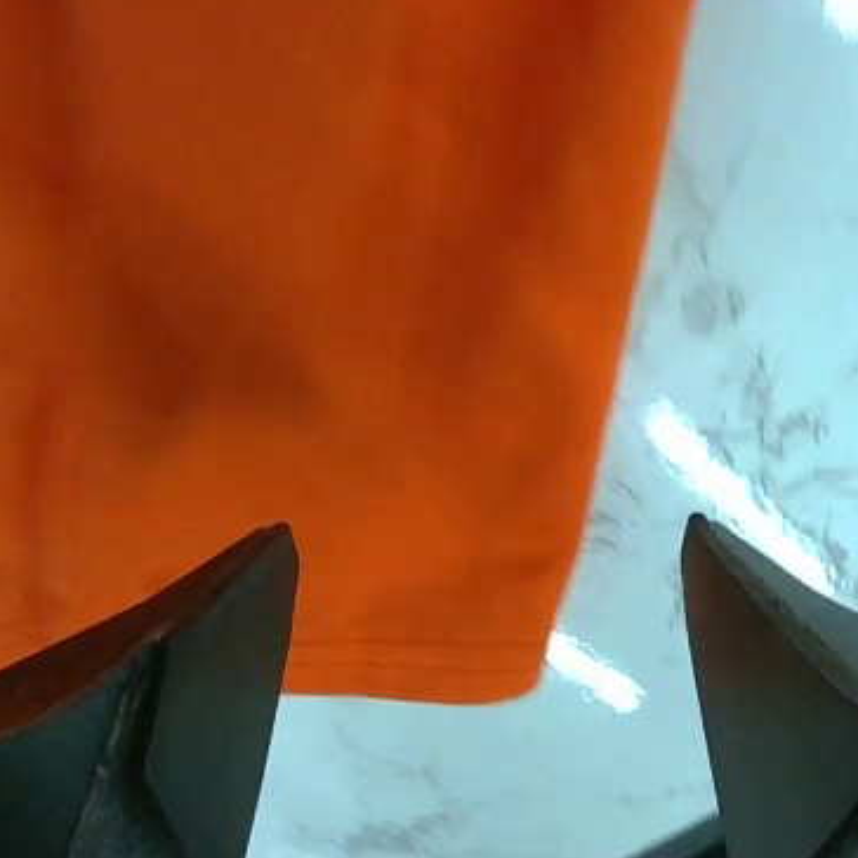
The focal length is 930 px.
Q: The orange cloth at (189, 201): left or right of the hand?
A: Left.
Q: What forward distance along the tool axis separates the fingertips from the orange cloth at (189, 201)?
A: 1.8 inches.
